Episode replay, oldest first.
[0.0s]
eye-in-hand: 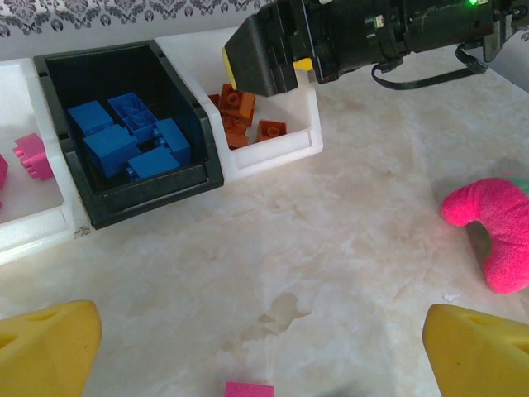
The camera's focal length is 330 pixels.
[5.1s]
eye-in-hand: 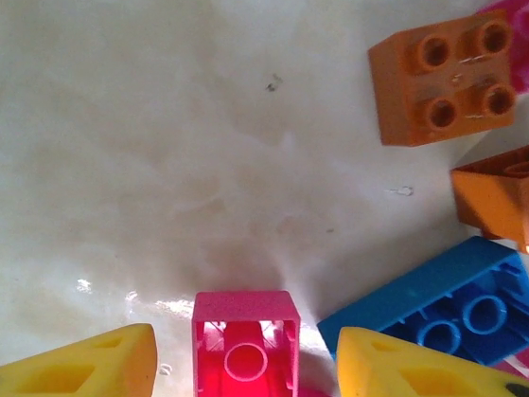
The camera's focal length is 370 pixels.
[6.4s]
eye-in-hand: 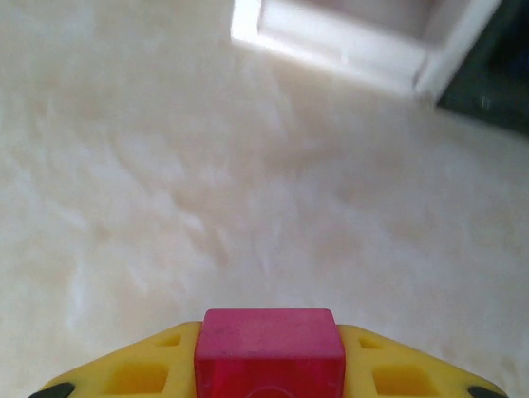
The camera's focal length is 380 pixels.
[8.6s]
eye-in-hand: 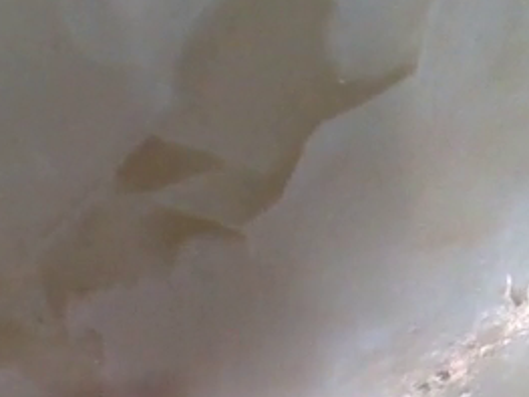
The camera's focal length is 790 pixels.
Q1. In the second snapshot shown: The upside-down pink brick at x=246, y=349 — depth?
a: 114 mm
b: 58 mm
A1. a

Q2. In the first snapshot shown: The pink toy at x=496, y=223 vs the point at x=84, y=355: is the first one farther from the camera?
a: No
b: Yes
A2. b

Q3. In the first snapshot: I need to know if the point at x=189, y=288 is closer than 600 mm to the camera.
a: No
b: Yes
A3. b

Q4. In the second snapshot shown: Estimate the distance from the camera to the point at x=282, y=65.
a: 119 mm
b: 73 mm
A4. a

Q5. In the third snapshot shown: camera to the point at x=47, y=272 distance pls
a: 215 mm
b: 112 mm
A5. a

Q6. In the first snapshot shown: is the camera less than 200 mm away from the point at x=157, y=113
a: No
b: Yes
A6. a

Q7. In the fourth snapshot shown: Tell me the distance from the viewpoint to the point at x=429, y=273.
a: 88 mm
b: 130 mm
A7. b

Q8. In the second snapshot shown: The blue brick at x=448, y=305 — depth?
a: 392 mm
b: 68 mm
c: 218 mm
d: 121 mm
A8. d

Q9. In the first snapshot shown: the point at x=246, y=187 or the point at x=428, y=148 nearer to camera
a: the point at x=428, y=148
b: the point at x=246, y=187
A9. b

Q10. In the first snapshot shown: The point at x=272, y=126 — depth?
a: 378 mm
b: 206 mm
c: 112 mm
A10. a

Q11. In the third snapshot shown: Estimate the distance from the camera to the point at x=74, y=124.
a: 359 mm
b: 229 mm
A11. b

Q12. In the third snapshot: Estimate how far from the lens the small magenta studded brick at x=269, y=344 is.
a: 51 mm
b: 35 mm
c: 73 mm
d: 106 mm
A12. c

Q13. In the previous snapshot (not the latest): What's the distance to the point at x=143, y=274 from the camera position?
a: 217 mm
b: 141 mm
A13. a

